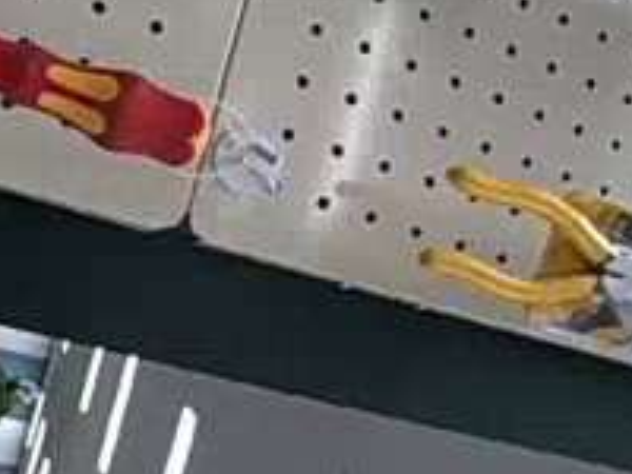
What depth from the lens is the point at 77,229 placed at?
1.165 ft

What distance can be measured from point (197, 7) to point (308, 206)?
117mm

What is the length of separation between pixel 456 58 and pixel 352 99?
0.067 m

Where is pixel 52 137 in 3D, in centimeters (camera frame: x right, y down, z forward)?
(-12.7, -4.8, 31.7)

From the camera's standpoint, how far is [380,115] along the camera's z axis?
385mm

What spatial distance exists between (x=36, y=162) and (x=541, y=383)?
0.345 metres

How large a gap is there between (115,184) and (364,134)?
13.8 centimetres

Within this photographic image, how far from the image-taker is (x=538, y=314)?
35.8cm

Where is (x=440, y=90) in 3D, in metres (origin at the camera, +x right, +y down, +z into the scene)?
(0.067, -0.082, 0.399)

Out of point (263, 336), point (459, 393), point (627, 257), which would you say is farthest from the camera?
point (459, 393)

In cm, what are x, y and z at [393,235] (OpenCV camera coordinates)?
(4.1, -0.1, 39.0)

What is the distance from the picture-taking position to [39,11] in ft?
1.027

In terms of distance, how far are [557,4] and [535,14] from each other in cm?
1.7

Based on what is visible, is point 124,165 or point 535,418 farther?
point 535,418

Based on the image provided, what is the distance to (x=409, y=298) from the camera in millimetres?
396

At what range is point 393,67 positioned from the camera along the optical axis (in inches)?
15.25

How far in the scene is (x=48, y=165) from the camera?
1.039 ft

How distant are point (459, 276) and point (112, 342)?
0.185 metres

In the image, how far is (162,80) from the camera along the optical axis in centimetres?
33.7

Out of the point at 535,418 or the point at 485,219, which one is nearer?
the point at 485,219

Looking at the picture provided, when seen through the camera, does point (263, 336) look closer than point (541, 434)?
Yes

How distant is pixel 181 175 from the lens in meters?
0.342

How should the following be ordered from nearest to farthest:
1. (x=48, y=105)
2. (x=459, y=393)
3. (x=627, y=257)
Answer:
(x=48, y=105), (x=627, y=257), (x=459, y=393)
